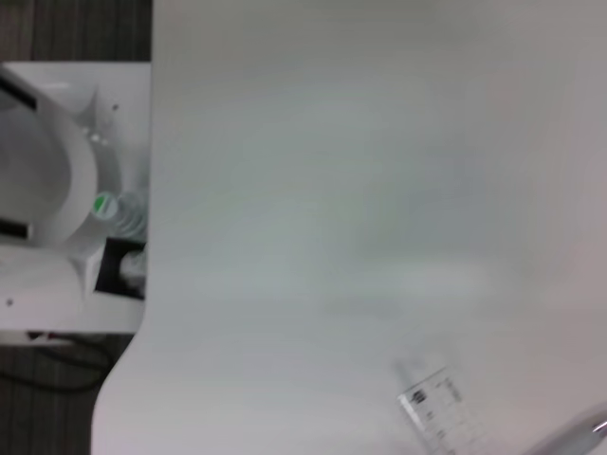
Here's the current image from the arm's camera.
Does point (47, 106) or point (263, 285) sit farther from the camera? Answer: point (47, 106)
How far is point (47, 106) to the ruler located at (436, 408), in centimeters? Just the number. Answer: 59.4
Please tell me the depth of the ruler located at (436, 408) as seen from the camera. Give it in centimeters. Just the number. Answer: 28.5
Ranking point (507, 309) and point (65, 183) by distance from the camera, which comes out farther? Answer: point (65, 183)
Report the depth value at point (454, 264). Give it in centimeters. Just the number. Answer: 29.3
